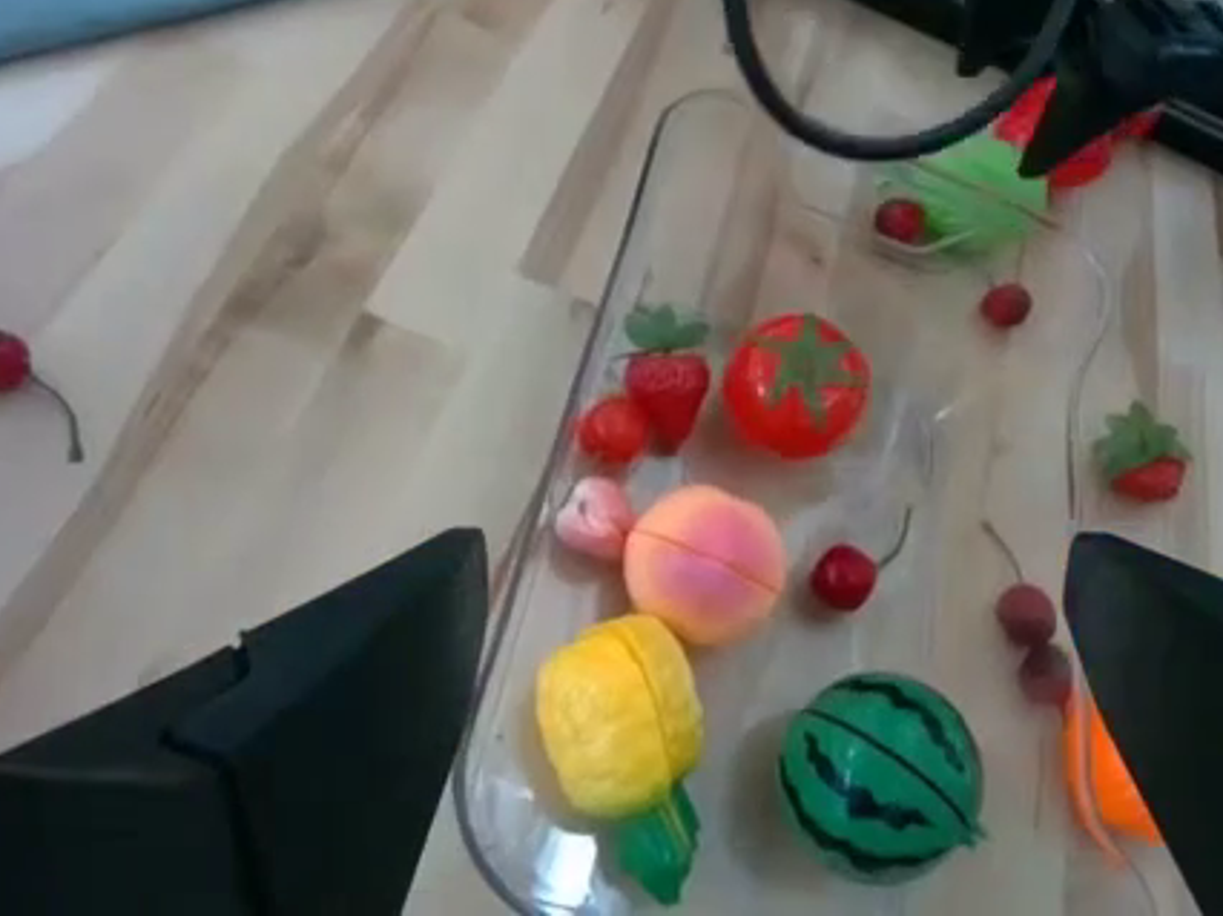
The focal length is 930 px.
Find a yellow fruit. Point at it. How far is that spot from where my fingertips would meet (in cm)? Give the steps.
Where the fingertips would meet: at (783, 570), depth ≈ 11.0 cm
Yellow fruit: at (621, 707), depth ≈ 26.3 cm
Forward = object depth − fingertip depth = 26.3 − 11.0 = 15.3 cm
Right of the fingertips ≈ -3.1 cm
Down from the fingertips ≈ 6.6 cm
Straight-line distance = √(forward² + right² + down²) = √(15.3² + (-3.1)² + 6.6²) = 16.9 cm
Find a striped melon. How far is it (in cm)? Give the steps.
Pixel: (877, 773)
Edge pixels: (792, 820), (969, 731)
Span in the image = √((969 − 792)² + (820 − 731)²) = 198 px
Physical span ≈ 5.9 cm
Depth = focal length × physical span / span in the image = 930 × 5.9 / 198 = 27.7 cm
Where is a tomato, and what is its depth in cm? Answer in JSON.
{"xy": [796, 386], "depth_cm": 33.7}
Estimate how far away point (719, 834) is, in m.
0.299
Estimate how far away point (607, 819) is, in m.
0.263
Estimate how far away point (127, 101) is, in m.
0.364
